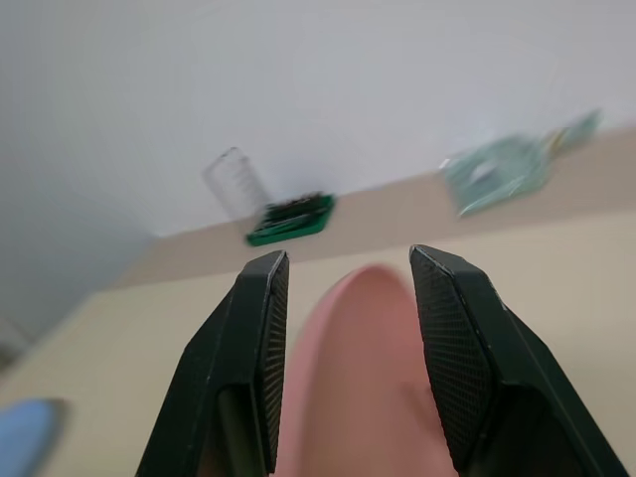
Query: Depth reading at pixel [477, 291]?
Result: around 70 mm
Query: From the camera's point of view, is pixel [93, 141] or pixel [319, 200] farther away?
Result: pixel [93, 141]
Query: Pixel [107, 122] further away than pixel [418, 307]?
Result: yep
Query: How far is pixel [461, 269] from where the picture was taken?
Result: around 76 mm
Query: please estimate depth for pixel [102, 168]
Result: around 883 mm
